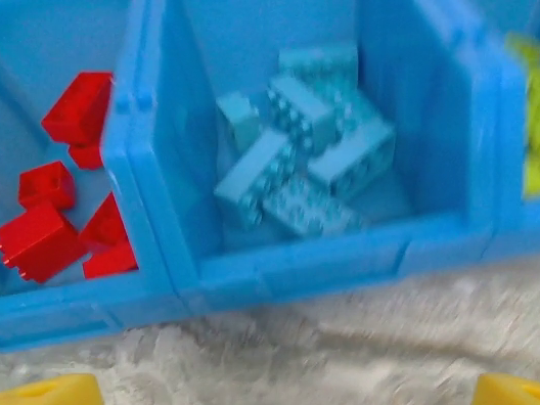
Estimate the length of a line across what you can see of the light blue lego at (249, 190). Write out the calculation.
Real size ≈ 6.7 cm
Edges: (225, 219), (290, 143)
Apparent size = √((290 - 225)² + (219 - 143)²) = 100 px
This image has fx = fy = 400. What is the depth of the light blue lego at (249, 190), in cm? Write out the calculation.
Depth = focal length × real size / apparent size = 400 × 6.7 / 100 = 26.8 cm
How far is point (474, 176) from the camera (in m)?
0.17
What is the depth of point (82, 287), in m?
0.20
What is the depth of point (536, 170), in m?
0.22
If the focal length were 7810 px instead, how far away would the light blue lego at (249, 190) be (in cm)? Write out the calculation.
Depth = focal length × real size / apparent size = 7810 × 6.7 / 100 = 523.3 cm
